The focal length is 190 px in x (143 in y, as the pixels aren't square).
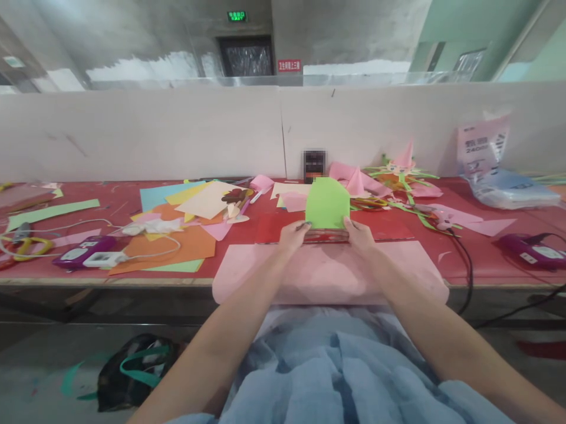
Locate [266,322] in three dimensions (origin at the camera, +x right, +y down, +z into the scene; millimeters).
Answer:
(-28, 261, 337)

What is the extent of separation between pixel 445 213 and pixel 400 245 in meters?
0.23

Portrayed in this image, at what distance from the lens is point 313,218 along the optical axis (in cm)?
43.6

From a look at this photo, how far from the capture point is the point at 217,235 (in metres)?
0.50

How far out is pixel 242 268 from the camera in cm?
40.6

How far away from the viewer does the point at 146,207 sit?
631 mm

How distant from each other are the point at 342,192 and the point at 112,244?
59.3cm

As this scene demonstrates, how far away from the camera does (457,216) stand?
1.676 ft

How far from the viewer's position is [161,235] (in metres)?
0.51

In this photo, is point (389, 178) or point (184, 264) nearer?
point (184, 264)

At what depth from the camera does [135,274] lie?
1.365 feet

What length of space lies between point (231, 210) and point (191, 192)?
0.681 feet

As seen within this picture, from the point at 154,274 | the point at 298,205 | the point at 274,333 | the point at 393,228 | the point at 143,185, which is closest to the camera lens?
the point at 274,333

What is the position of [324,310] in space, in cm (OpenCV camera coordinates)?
(7.8, 24.8, 35.1)

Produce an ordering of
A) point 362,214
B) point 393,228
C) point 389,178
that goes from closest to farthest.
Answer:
point 393,228
point 362,214
point 389,178

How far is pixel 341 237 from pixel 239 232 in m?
0.26

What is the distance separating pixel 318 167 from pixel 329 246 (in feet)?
1.45

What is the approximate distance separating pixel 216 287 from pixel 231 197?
1.248ft

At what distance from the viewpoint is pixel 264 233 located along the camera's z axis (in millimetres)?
496

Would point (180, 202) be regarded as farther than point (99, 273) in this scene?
Yes

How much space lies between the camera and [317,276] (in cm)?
37.5

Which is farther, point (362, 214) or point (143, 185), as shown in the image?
point (143, 185)

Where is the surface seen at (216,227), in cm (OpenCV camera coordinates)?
(-18.5, 5.6, 53.6)
